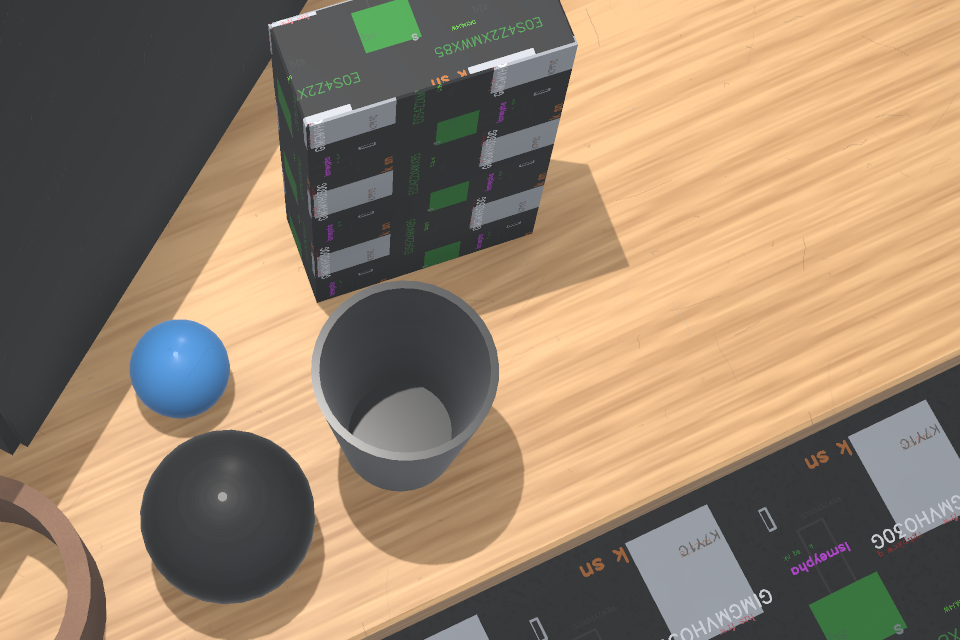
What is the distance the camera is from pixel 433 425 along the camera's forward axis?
0.79 m

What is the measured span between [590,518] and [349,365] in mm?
119

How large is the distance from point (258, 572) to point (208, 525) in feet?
0.09

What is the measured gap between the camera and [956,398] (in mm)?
1504

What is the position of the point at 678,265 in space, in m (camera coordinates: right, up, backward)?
(0.085, 0.023, -0.822)

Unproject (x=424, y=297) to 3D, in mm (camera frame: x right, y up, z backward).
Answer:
(-21, 8, -719)

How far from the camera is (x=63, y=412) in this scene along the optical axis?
786mm

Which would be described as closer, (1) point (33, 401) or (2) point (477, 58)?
(2) point (477, 58)

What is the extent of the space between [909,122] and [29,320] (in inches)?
15.43

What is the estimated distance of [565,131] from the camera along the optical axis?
839mm

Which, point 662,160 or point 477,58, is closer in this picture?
point 477,58

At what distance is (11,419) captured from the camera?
742 millimetres

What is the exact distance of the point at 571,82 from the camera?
33.31 inches

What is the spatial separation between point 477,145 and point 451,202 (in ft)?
0.17

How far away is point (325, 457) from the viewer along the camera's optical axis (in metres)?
0.79

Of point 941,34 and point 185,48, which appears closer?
point 185,48

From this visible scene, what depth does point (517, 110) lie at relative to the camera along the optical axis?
687 millimetres

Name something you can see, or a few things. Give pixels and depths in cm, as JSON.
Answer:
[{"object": "ball", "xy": [179, 368], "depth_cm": 75.4}]
